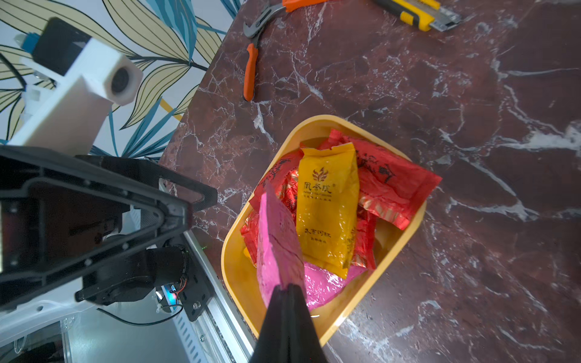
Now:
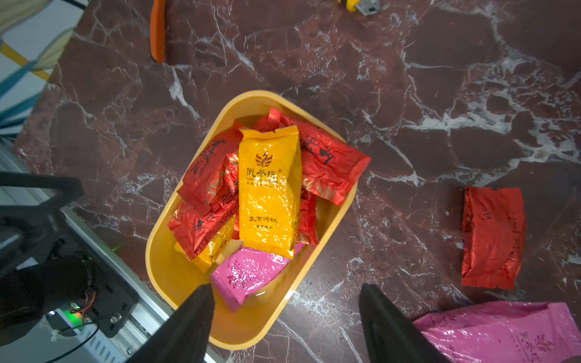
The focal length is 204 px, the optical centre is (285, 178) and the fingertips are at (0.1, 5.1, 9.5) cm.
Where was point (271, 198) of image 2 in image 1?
[325, 211]
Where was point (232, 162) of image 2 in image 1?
[293, 177]
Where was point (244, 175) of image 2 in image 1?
[302, 188]
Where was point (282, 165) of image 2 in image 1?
[337, 179]
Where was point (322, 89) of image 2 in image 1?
[390, 111]
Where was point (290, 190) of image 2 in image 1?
[344, 204]
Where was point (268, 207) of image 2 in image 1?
[322, 220]
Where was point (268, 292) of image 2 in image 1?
[323, 316]
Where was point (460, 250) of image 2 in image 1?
out of view
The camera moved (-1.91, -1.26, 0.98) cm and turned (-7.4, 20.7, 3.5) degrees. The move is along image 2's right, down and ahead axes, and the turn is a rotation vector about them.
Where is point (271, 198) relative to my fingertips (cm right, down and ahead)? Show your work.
Match in image 1: (325, 211)
Lens distortion: small
Corrected for the turn = (325, 211) rotated by (7.4, -20.7, -3.5) degrees = (251, 184)
Parallax in x = 251 - 271 = -20 px
Pixels from centre = 251 - 285 = -34 px
Depth = (focal length · move right - pixels from centre · move ahead) / parallax = (204 · (-1.91) - (-34) · 0.98) / (-20) = (-389.64 - (-33.32)) / (-20) = -356.32 / (-20) = 17.8 cm
Right of the camera ≈ -1.3 cm
Down from the camera ≈ 1.6 cm
Offset = (right, down, depth) - fingertips = (-1.3, 1.6, 17.8) - (0.1, 5.1, 9.5) = (-1.4, -3.5, 8.3) cm
If I closed now, would that point be between the fingertips? no
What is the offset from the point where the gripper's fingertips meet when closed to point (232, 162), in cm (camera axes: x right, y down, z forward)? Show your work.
Match in image 1: (293, 177)
Lens distortion: small
Corrected for the turn = (293, 177) rotated by (7.4, -20.7, -3.5) degrees = (216, 151)
Parallax in x = 216 - 232 = -16 px
Pixels from centre = 216 - 285 = -69 px
Depth = (focal length · move right - pixels from centre · move ahead) / parallax = (204 · (-1.91) - (-69) · 0.98) / (-16) = (-389.64 - (-67.62)) / (-16) = -322.02 / (-16) = 20.1 cm
Right of the camera = (x - centre x) · depth / focal length = (232 - 285) · 20.1 / 204 = -5.2 cm
Down from the camera = (y - centre y) · depth / focal length = (162 - 178) · 20.1 / 204 = -1.6 cm
Offset = (right, down, depth) - fingertips = (-5.2, -1.6, 20.1) - (0.1, 5.1, 9.5) = (-5.3, -6.7, 10.6) cm
If I closed now, would that point be between the fingertips? no
